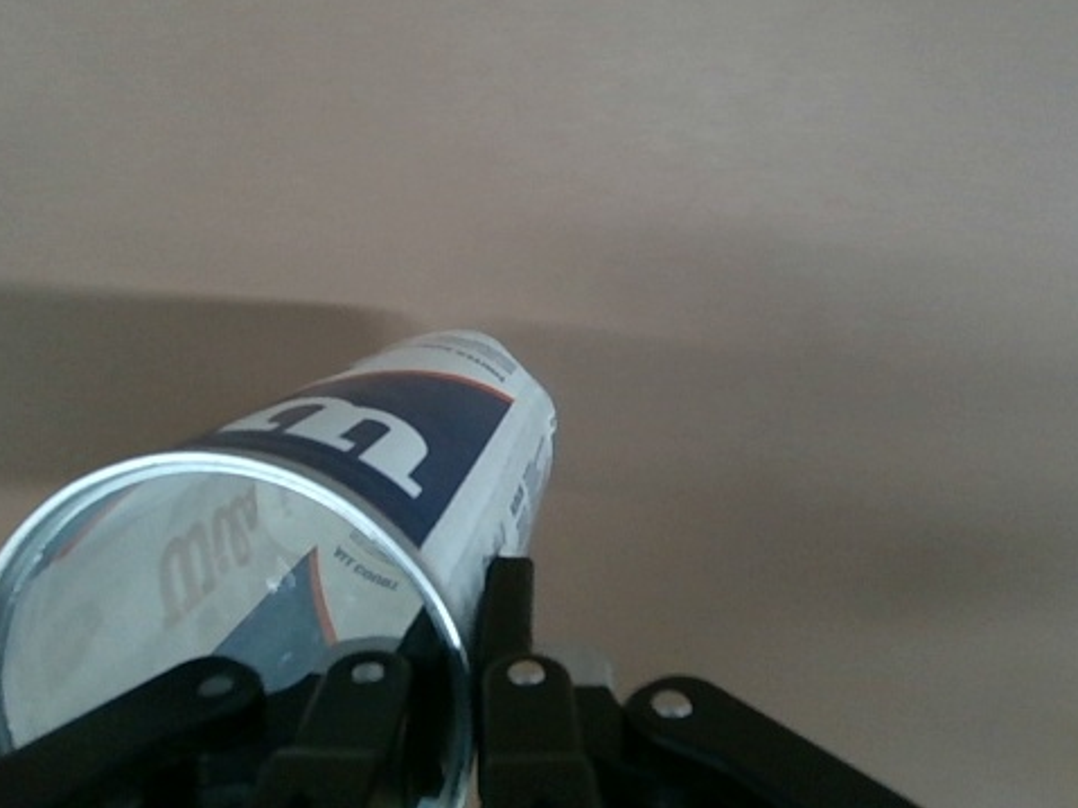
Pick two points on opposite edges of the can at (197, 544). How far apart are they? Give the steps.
Real size ~ 7.2 cm
Endpoints: (29, 517), (481, 590)
Size in pixels = sqrt((481 - 29)**2 + (590 - 517)**2) = 458 px
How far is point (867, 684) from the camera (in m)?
0.486
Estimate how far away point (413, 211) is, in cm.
36.1
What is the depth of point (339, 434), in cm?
15.0
